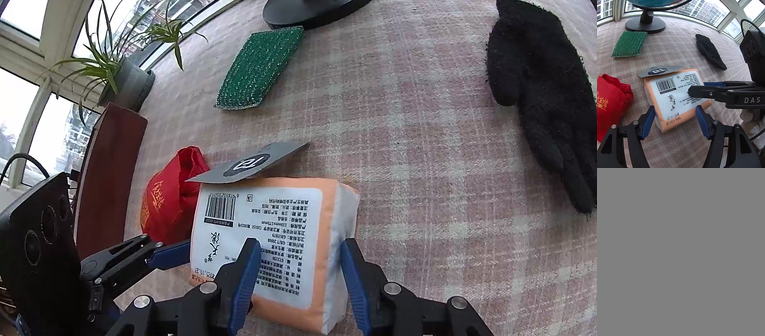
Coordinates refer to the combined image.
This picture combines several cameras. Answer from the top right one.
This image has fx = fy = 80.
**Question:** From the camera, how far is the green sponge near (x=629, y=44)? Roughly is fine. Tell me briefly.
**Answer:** The green sponge near (x=629, y=44) appears at a camera distance of 16 cm.

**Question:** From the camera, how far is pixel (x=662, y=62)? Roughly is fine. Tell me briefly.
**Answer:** Pixel (x=662, y=62) appears at a camera distance of 20 cm.

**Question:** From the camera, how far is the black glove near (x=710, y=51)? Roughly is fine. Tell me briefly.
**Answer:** The black glove near (x=710, y=51) appears at a camera distance of 30 cm.

